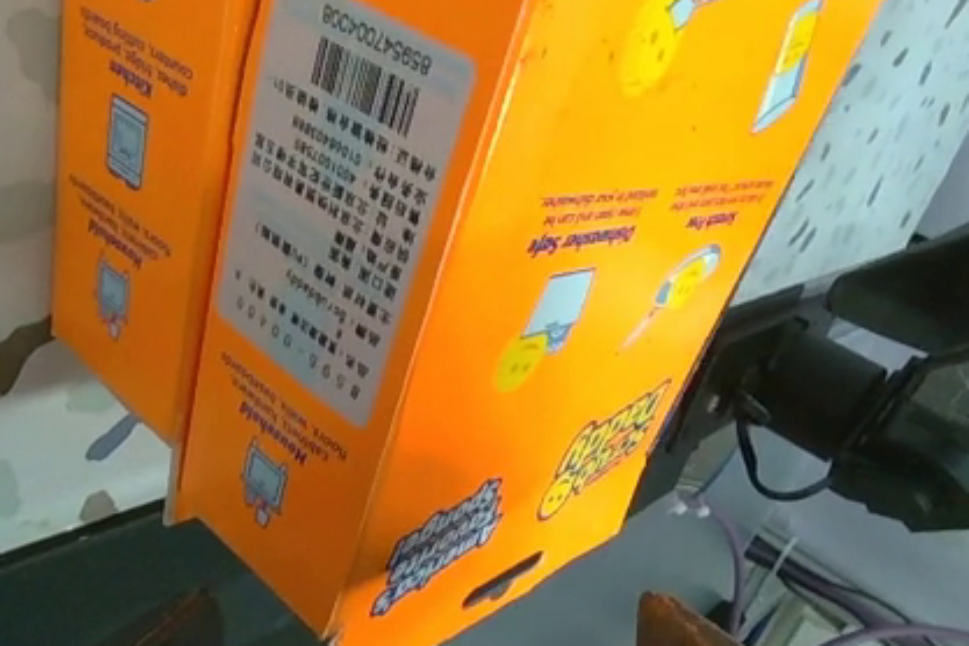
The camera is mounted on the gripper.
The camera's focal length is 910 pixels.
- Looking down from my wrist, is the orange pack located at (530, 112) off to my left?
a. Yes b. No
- b
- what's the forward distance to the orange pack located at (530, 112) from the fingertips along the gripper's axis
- 1.7 cm
